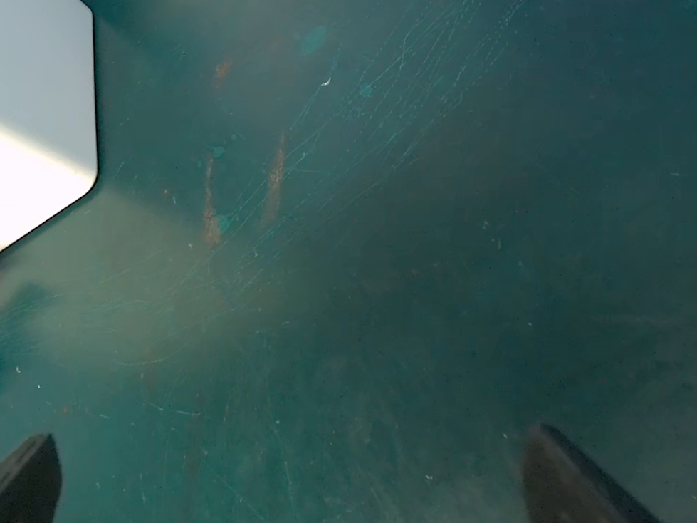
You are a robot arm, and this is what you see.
- From where this photo was taken, how far away is the surface at (108, 402)?
- It's roughly 26.7 centimetres from the lens.
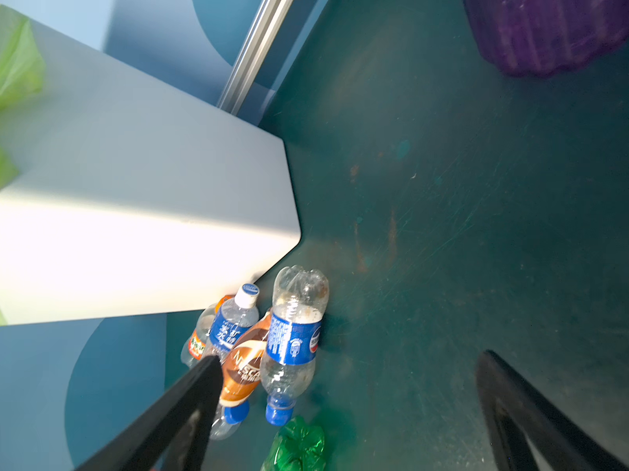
- From where this photo was taken, how far away is the surface at (320, 234)?
- It's roughly 34.8 centimetres from the lens.
